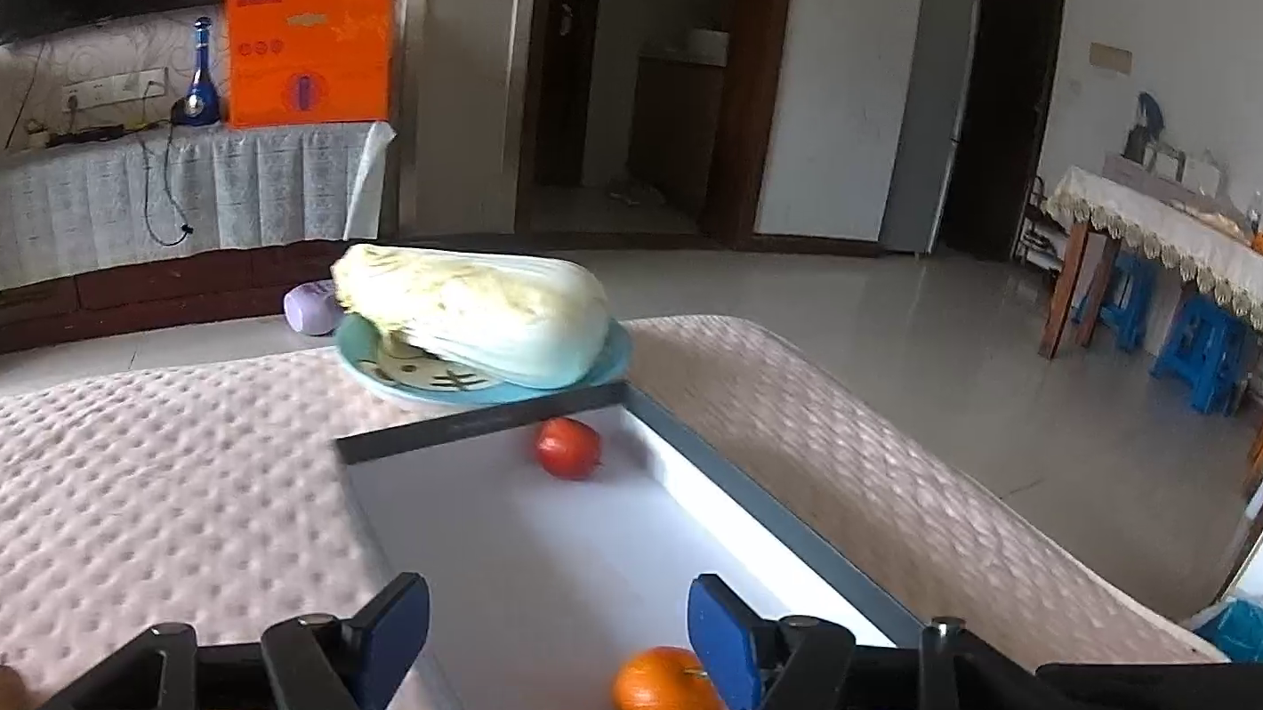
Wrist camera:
Q: Which side of the photo, top or bottom, should a crop start from so that the blue bottle near [199, 80] disappears before the napa cabbage?
A: Top.
Q: If the camera image is displayed rotated a half-turn, which side, right or left, would the napa cabbage be on relative to the blue bottle near [199, 80]?
A: Left.
Q: If the image is given a quarter turn clockwise, would the blue bottle near [199, 80] end up above or below the napa cabbage?
A: Above.
Q: If you rescaled a life-size picture of the napa cabbage to the real size of the orange box near [308, 49], would it get smaller?
A: No.
Q: In a depth map coloured red for near and blue for far, would the blue bottle near [199, 80] be bluer than the napa cabbage?
A: Yes.
Q: Suppose a robot must pull the pink quilted cloth near [99, 497], not push it, so it ends up further off-centre in the image. Which side of the pink quilted cloth near [99, 497] should the gripper hold, right or left?
A: Left.
